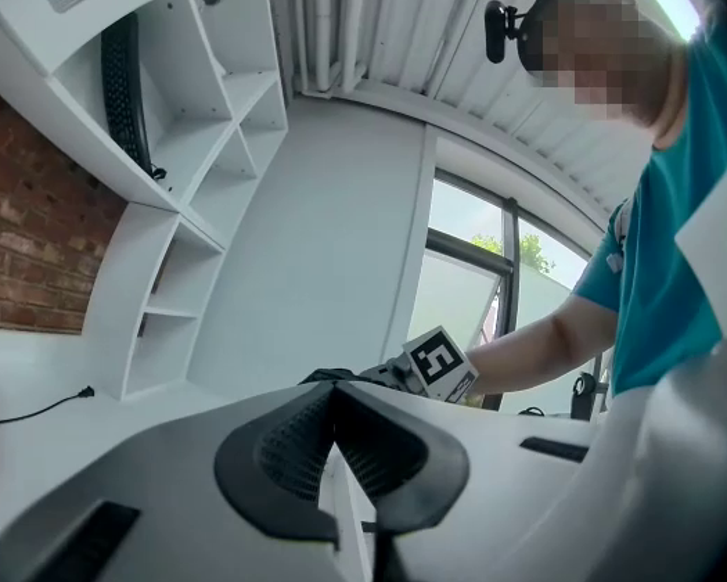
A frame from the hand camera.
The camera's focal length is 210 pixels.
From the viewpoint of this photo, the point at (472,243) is 164.2 cm away.
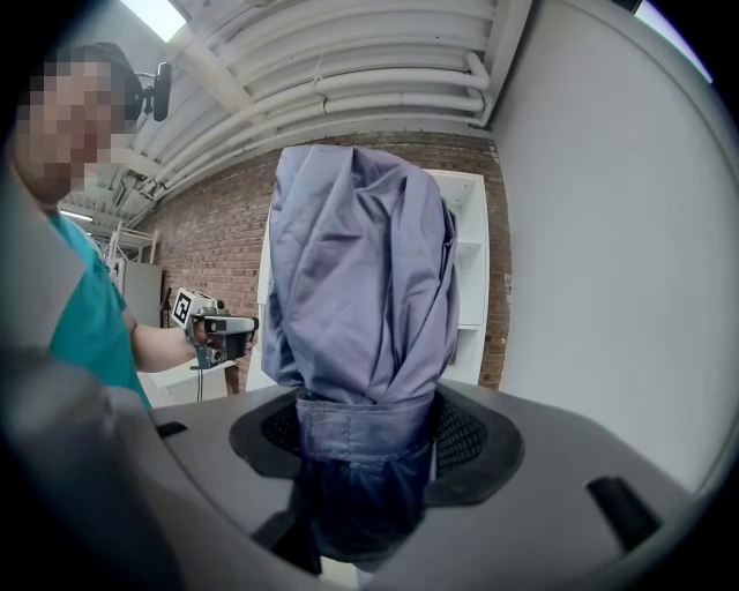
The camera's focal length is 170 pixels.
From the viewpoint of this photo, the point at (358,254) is 8.0 cm away.
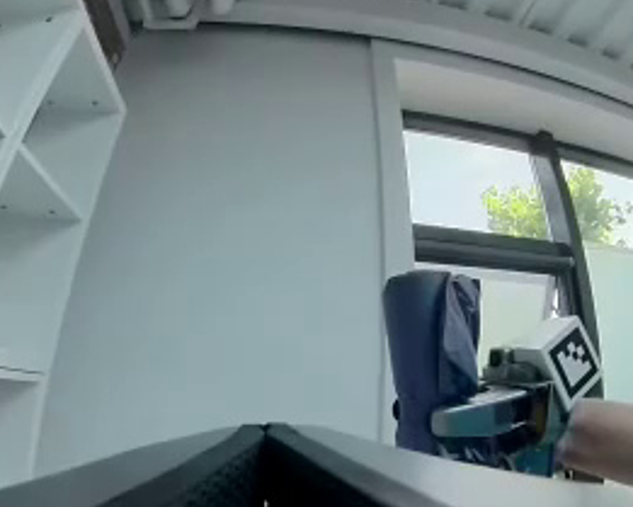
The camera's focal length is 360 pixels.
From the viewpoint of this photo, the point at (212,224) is 105.8 cm away.
